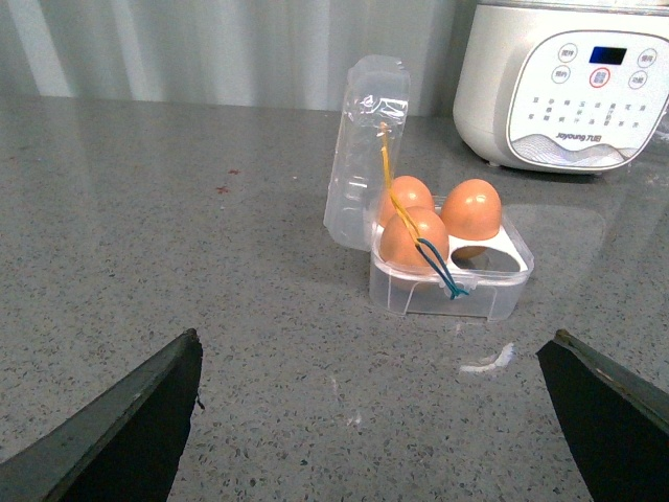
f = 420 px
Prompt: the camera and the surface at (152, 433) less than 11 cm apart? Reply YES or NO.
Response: YES

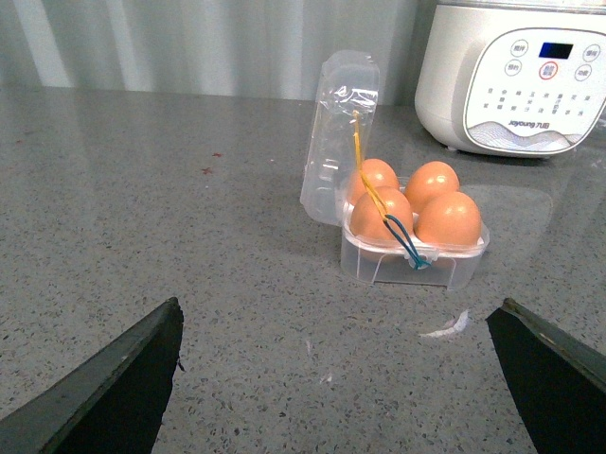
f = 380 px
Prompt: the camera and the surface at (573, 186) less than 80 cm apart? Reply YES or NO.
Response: YES

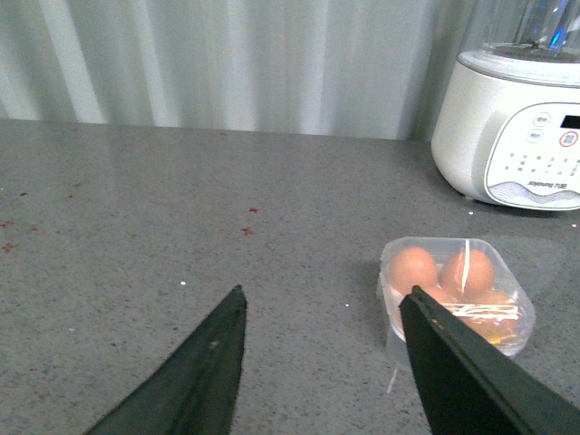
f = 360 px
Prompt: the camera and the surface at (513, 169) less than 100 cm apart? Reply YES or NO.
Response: YES

